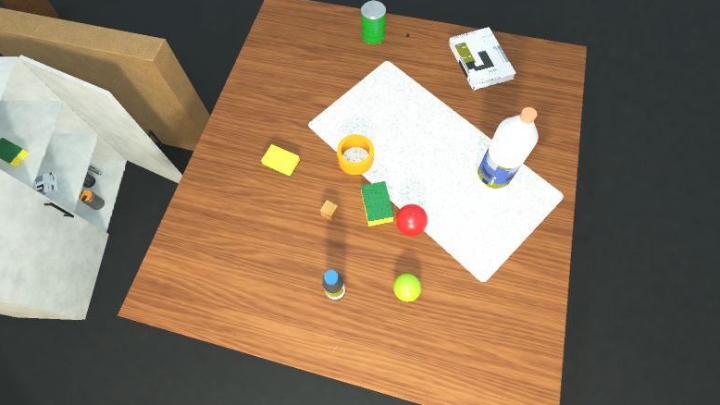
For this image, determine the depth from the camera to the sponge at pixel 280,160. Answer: 1.188 m
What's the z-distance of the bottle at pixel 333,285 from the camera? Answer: 0.953 m
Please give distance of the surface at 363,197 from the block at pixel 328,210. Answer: 0.094 m
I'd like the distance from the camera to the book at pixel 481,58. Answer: 1.313 m
